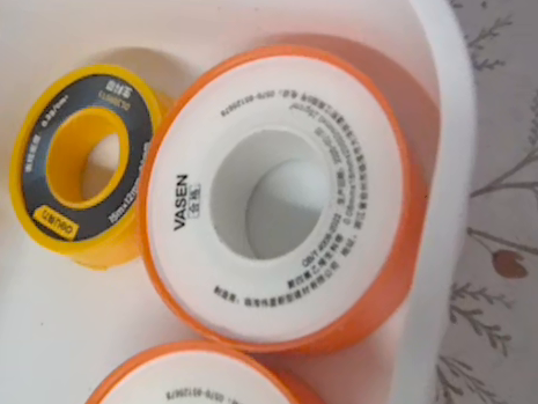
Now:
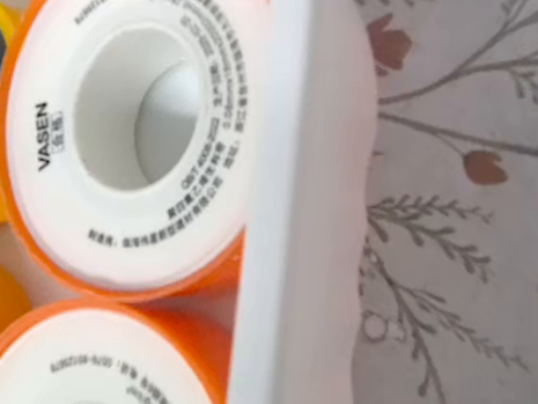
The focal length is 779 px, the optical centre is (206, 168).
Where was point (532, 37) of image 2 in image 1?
out of view
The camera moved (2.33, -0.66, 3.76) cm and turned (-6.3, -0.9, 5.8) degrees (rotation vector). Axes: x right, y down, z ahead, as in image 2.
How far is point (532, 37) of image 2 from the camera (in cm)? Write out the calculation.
Match in image 1: out of view, so can't triangulate
Estimated depth ≈ 14.8 cm
